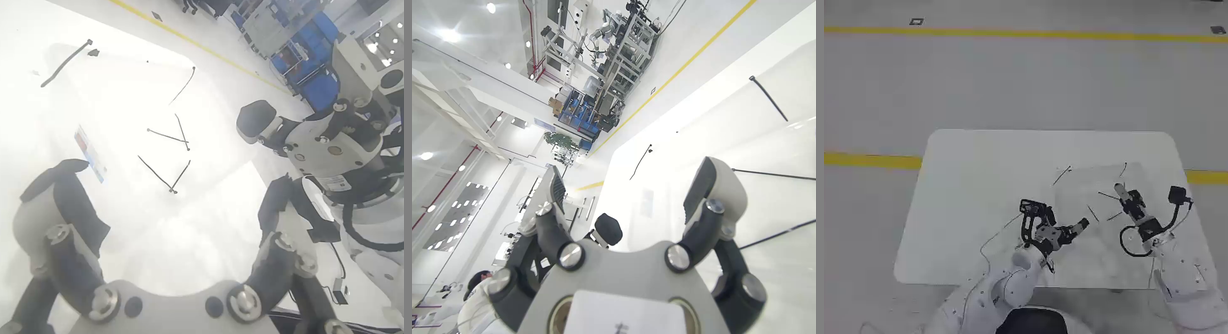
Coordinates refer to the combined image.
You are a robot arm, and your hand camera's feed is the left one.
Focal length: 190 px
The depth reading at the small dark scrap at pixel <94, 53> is 34.3 cm.
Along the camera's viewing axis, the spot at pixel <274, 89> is 460.0 cm out.
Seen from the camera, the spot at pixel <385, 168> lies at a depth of 21.0 cm.
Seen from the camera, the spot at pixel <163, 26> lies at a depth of 224.1 cm.
